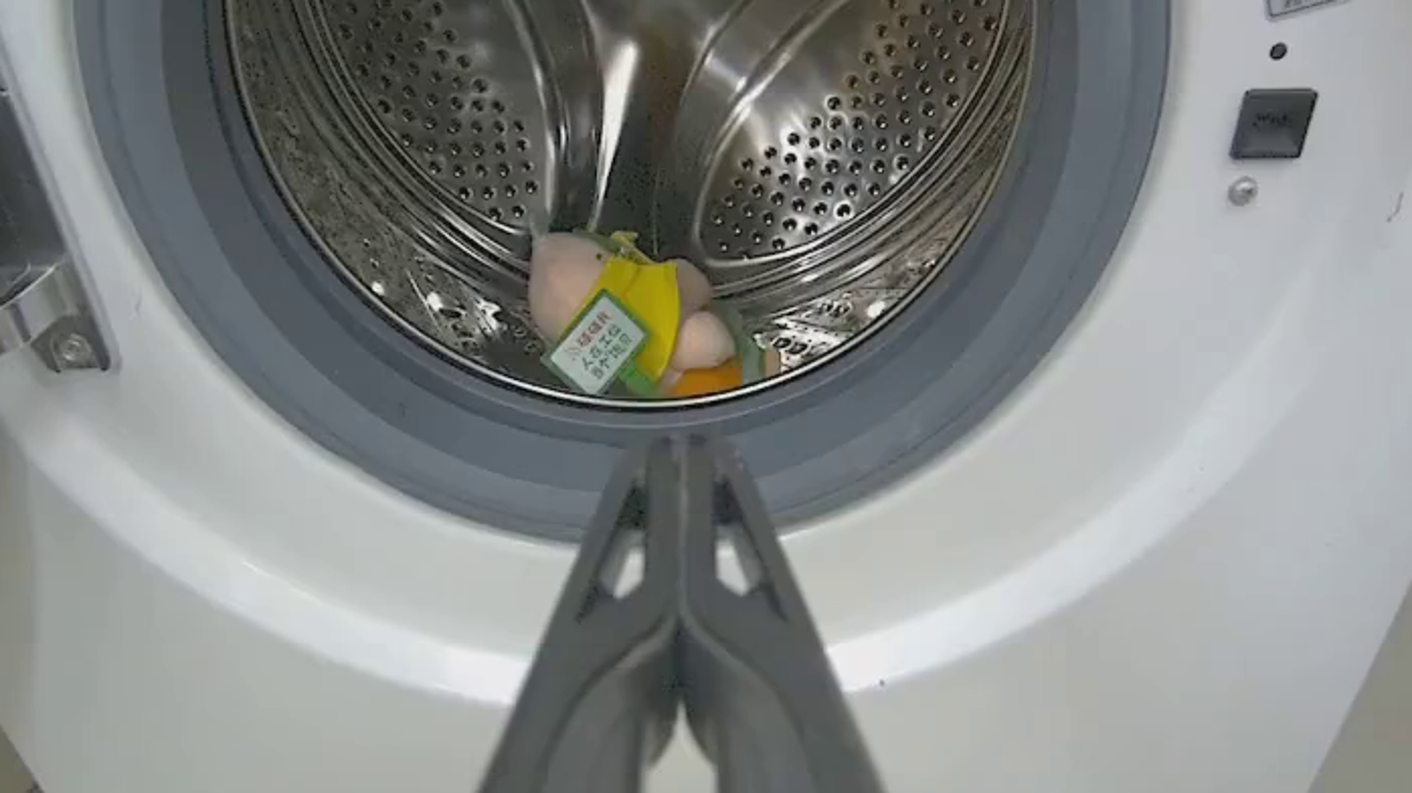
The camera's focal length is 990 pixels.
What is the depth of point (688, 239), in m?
0.563
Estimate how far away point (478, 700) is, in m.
0.430
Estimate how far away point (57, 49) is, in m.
0.304
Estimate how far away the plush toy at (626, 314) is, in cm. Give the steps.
Actual size ≈ 10.4 cm
Edge pixels: (533, 314), (727, 314)
Size in pixels = 727 - 533 = 194 px
Distance = focal length · actual size / size in pixels = 990 · 10.4 / 194 = 53.1 cm
